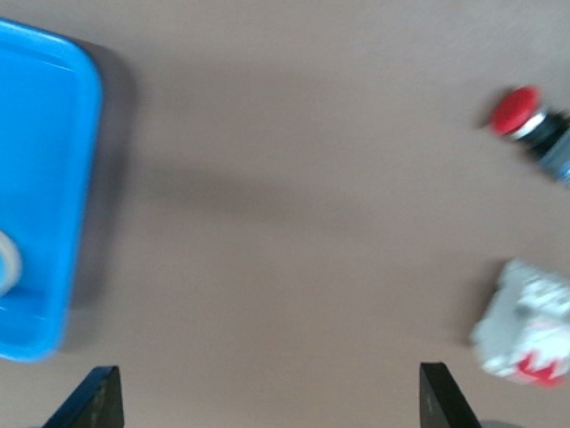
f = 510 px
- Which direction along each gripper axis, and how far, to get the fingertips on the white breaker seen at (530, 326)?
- 16.5 cm right, 5.3 cm down, 16.9 cm forward
